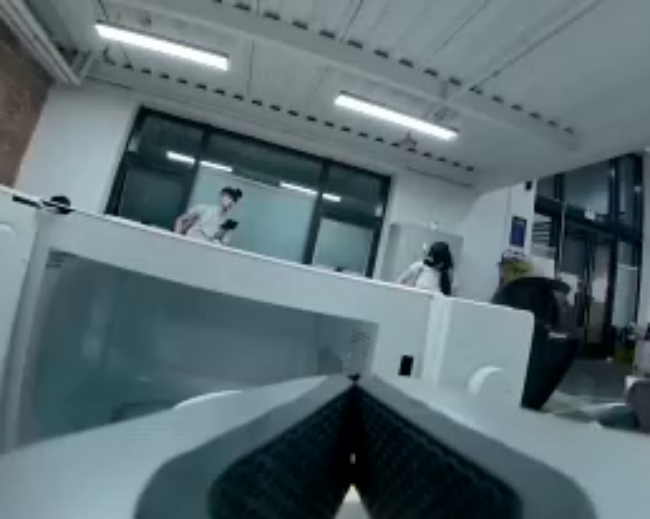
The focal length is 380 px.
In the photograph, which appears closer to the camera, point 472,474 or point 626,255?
point 472,474

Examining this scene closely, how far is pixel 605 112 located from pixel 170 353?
12.395 ft

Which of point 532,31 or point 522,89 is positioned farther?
point 522,89

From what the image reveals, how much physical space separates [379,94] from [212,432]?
144.96 inches

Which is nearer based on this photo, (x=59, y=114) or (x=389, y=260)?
(x=59, y=114)

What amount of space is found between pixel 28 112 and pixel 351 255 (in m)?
3.794

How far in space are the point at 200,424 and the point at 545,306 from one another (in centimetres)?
113.8

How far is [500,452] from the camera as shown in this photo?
0.230ft

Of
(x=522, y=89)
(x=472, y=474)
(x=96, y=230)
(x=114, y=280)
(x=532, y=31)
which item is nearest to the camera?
(x=472, y=474)

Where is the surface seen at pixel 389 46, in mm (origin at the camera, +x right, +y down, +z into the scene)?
(505, -1706, 2716)

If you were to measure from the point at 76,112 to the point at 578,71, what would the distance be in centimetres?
468.4

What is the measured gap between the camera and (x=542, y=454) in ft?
0.220

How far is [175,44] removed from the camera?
2.699 m

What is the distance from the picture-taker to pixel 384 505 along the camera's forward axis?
0.097 metres

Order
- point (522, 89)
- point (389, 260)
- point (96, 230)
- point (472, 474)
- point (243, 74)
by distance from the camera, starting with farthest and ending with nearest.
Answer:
point (389, 260) > point (243, 74) > point (522, 89) > point (96, 230) > point (472, 474)

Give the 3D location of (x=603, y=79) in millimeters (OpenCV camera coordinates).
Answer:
(2197, -1364, 2324)

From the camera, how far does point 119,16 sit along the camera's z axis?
8.599ft

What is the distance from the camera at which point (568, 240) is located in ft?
13.818

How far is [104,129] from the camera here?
11.507ft

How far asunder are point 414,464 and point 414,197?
15.415 feet

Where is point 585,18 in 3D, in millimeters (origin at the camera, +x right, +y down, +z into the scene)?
(1667, -1496, 1796)

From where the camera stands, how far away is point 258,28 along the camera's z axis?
2.608 m

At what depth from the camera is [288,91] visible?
373.1cm
